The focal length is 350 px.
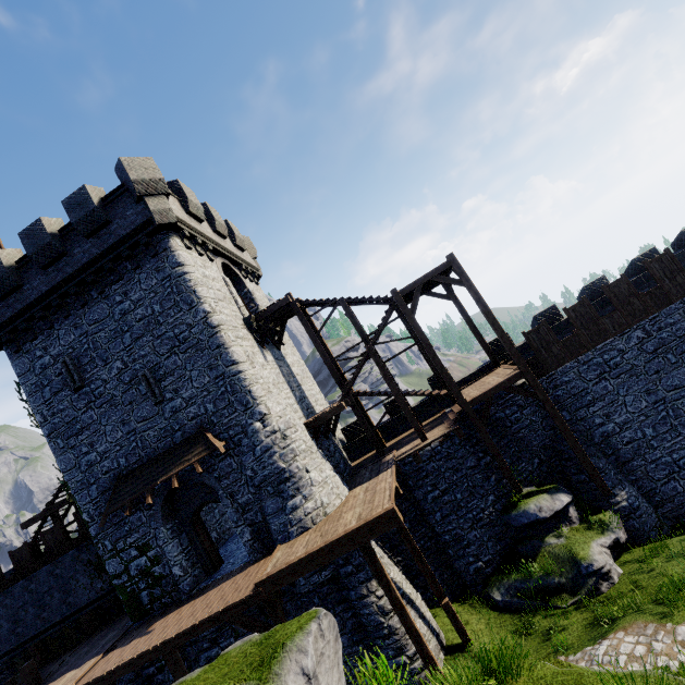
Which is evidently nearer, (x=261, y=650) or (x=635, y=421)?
(x=261, y=650)

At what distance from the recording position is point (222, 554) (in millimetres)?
17316

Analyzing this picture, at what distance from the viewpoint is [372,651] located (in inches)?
475

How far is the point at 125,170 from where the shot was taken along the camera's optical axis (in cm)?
1456

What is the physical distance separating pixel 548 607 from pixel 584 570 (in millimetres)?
1817

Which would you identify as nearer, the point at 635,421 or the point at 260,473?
the point at 260,473

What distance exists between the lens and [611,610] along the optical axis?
1043cm

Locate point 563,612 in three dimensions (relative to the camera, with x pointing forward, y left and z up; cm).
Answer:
(1194, -761, -931)

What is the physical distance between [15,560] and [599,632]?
26.5 meters

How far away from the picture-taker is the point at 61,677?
13.3 metres

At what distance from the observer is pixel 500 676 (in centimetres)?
484

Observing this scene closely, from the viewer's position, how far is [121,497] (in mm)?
14490

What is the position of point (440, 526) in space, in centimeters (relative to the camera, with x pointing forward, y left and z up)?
(1478, -417, -784)

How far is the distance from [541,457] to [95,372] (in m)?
20.4

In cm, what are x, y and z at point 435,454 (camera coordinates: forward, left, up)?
(1556, -415, -503)

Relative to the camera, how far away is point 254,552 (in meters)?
13.8

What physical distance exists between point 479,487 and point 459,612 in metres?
4.70

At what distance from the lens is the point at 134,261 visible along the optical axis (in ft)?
50.3

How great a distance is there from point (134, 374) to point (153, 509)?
5.80 meters

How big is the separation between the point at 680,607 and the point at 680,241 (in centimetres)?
1859

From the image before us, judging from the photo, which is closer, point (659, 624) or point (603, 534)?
point (659, 624)

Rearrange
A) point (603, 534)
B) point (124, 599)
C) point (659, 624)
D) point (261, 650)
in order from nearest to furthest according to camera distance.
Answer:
point (261, 650)
point (659, 624)
point (603, 534)
point (124, 599)

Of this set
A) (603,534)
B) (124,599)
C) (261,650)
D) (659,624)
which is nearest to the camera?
(261,650)
